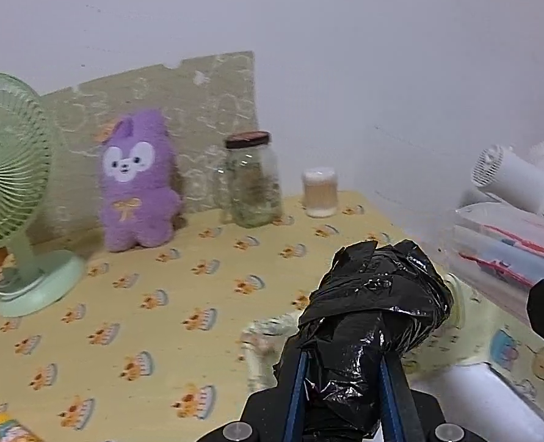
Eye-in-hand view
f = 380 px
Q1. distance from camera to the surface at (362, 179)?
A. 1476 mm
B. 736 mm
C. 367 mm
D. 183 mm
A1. B

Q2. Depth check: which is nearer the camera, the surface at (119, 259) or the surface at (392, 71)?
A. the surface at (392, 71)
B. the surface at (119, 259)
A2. B

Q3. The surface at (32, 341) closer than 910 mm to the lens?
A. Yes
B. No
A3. A

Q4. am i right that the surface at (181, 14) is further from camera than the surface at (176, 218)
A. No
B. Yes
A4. A

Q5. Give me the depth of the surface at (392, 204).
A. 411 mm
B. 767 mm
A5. B

